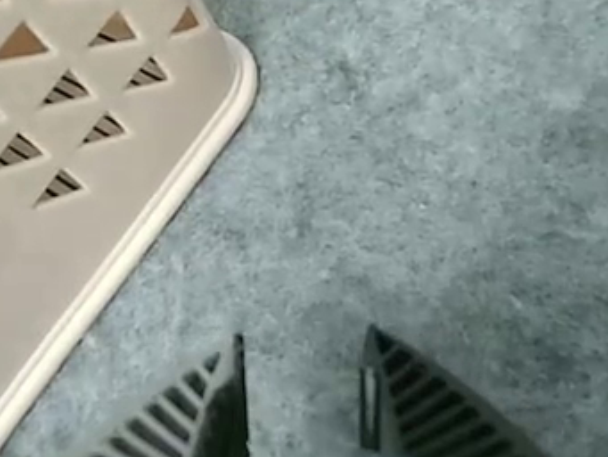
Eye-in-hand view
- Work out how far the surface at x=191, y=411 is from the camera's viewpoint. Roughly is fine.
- 4 in
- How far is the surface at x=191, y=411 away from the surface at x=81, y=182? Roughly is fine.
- 3 in
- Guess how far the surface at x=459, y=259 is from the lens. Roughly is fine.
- 7 in
